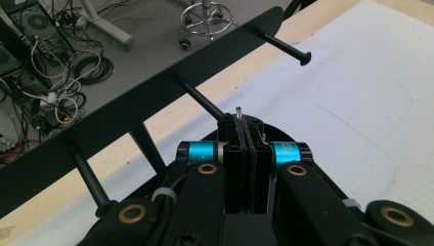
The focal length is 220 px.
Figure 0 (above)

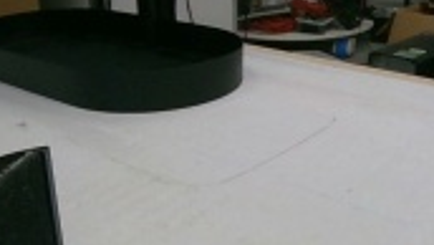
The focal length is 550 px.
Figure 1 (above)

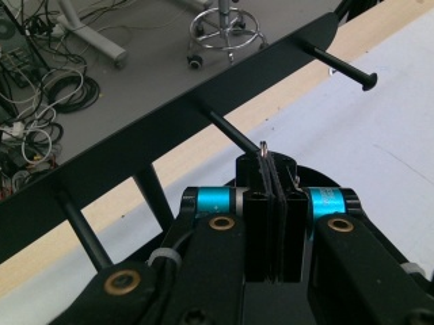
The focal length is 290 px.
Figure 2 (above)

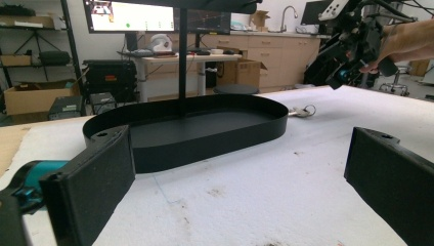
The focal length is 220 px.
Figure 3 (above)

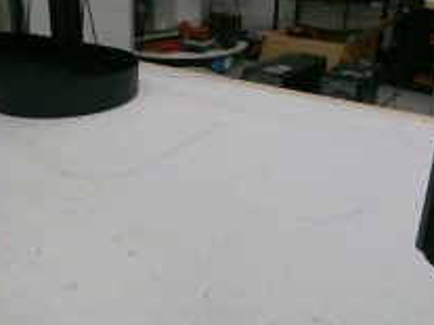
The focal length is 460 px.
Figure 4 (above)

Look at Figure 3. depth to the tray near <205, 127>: 0.34 m
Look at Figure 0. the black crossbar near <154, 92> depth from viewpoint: 0.12 m
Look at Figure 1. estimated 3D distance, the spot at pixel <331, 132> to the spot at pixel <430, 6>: 2.60 m
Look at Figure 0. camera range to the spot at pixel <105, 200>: 0.08 m
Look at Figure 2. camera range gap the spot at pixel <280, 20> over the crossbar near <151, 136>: 1.44 m
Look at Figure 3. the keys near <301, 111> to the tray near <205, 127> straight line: 0.19 m
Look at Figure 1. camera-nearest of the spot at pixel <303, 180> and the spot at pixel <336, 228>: The spot at pixel <336, 228>
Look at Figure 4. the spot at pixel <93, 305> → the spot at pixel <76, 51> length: 0.39 m
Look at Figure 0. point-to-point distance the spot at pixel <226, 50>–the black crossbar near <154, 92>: 0.05 m
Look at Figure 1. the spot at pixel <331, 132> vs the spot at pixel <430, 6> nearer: The spot at pixel <331, 132>
